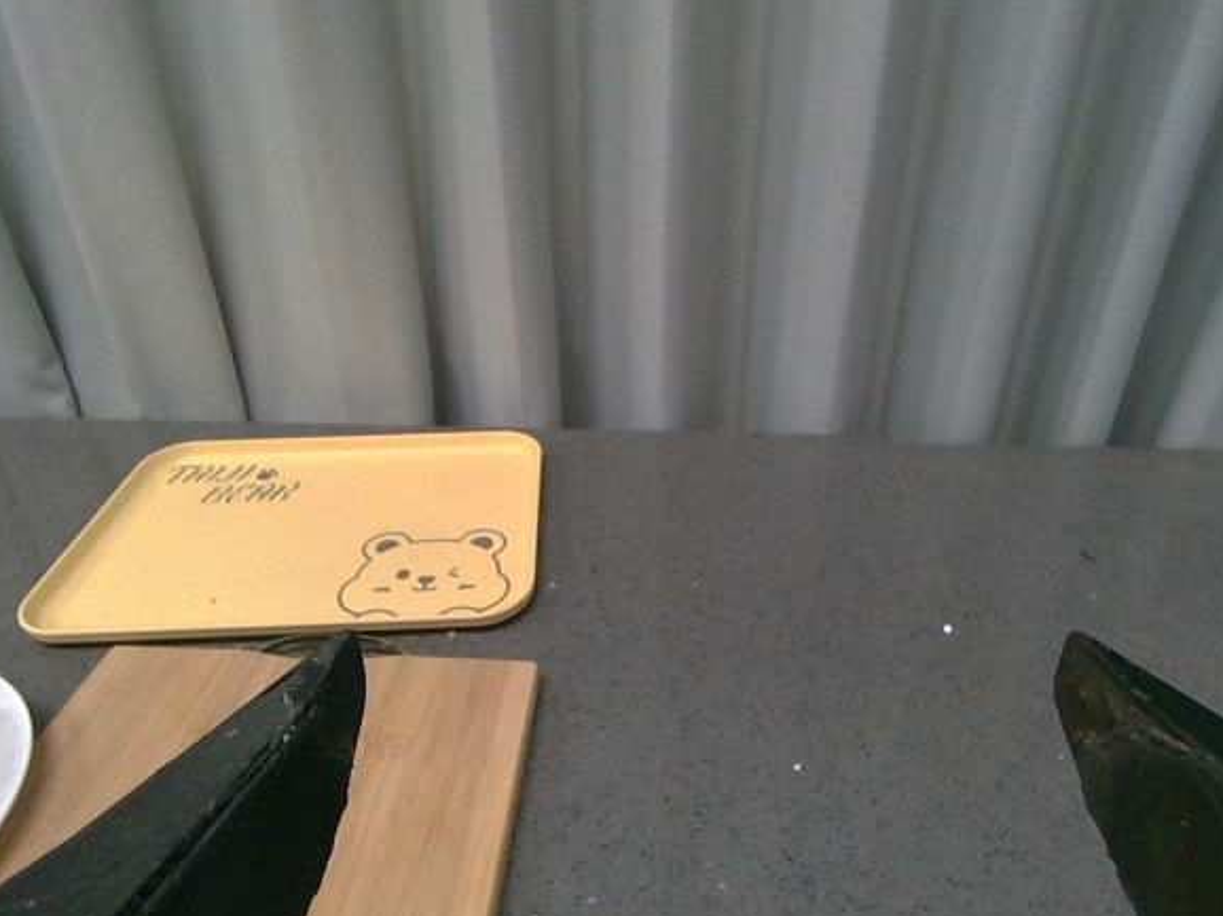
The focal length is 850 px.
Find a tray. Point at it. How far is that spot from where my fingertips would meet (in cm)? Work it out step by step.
Where the fingertips would meet: at (689, 654), depth ≈ 10.0 cm
Tray: at (394, 529), depth ≈ 58.1 cm
Forward = object depth - fingertip depth = 58.1 - 10.0 = 48.1 cm
Right of the fingertips ≈ -16.5 cm
Down from the fingertips ≈ 2.2 cm
Total distance = √(forward² + right² + down²) = √(48.1² + (-16.5)² + 2.2²) = 50.9 cm
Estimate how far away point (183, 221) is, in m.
0.638
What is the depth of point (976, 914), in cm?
34.2
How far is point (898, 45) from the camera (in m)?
0.569
